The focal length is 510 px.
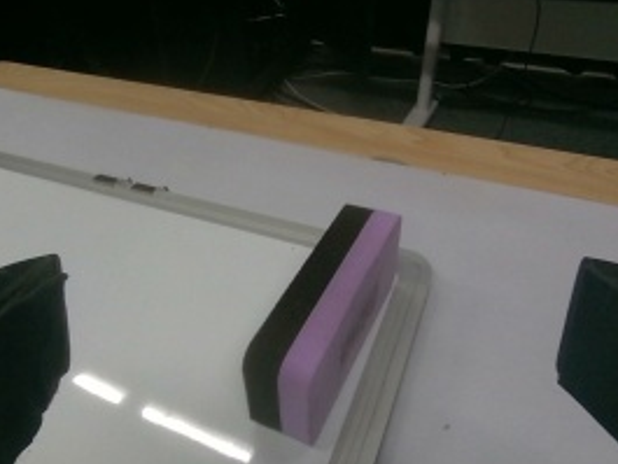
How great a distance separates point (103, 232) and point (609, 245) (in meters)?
0.315

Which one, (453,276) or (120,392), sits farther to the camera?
(453,276)

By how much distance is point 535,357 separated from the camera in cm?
25.9

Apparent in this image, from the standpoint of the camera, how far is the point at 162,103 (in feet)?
1.719

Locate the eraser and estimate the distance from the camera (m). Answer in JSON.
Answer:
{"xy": [327, 318], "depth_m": 0.199}

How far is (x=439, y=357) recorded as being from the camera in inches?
10.16

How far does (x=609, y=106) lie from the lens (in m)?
1.868

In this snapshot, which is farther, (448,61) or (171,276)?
(448,61)

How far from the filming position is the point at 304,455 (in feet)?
0.684

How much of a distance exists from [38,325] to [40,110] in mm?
480

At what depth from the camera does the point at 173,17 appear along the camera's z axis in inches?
56.46

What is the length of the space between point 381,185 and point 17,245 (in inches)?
9.89

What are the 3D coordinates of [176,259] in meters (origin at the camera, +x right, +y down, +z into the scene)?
(-0.080, 0.017, 0.298)

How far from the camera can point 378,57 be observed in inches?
86.07

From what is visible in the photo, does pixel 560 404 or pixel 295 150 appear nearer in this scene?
pixel 560 404

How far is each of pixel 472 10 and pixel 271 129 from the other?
1.358 meters

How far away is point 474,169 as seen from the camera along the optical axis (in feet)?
1.391

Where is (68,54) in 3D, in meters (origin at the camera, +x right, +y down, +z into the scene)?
(-0.696, -0.514, 1.418)
